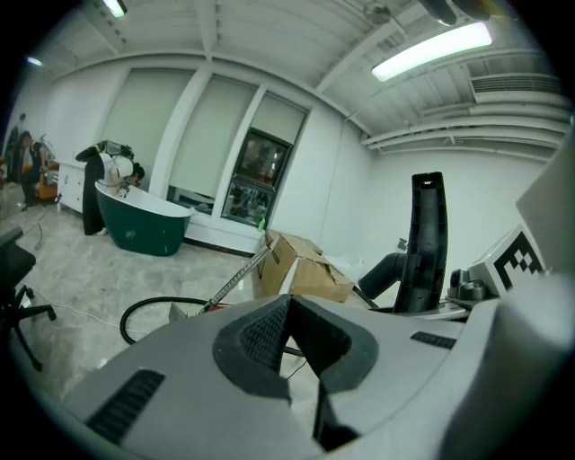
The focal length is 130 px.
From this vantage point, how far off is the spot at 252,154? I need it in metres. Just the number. 1.909
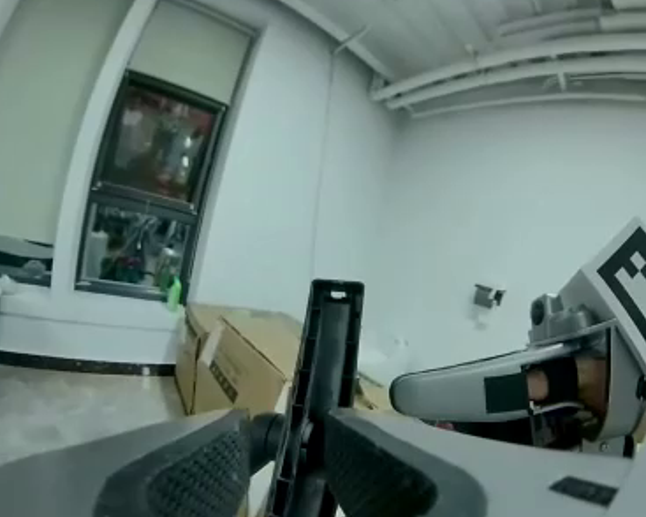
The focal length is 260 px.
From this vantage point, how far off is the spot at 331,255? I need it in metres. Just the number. 2.161
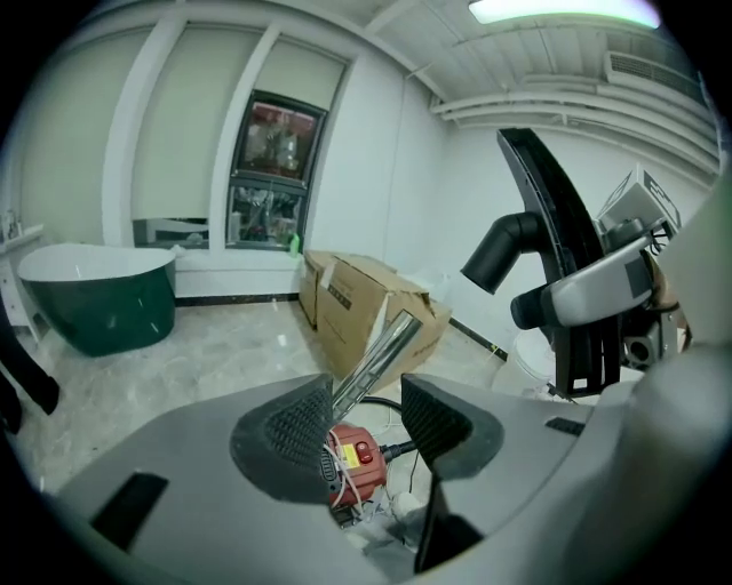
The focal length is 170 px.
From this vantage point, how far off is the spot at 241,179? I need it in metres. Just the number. 1.163
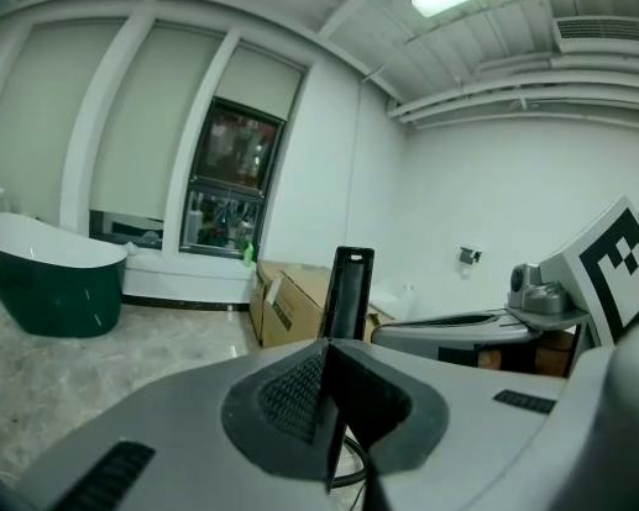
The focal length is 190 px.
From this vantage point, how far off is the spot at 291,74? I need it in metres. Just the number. 1.434
